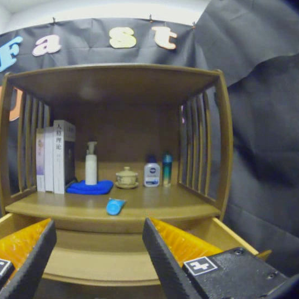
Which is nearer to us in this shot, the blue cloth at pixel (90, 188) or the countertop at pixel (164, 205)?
The countertop
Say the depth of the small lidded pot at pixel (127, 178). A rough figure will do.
~624 millimeters
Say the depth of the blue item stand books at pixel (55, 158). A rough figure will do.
~491 millimeters
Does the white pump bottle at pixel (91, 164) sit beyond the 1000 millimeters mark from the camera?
No
